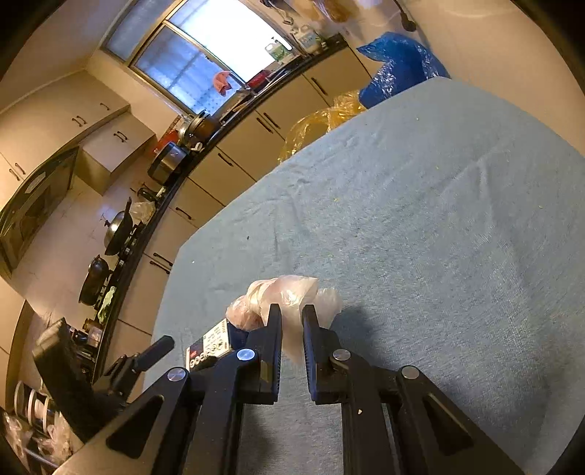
Give me the range from the camera to pixel x=214, y=410. [cm] Number only.
4.9
I'd like the distance from the camera to pixel x=320, y=227. [cm] Number only.
23.0
Is it pixel x=275, y=74 or pixel x=147, y=367 that's closer to the camera?
pixel x=147, y=367
How far is pixel x=275, y=74 located from pixel x=456, y=219 (cm)? Number only.
181.6
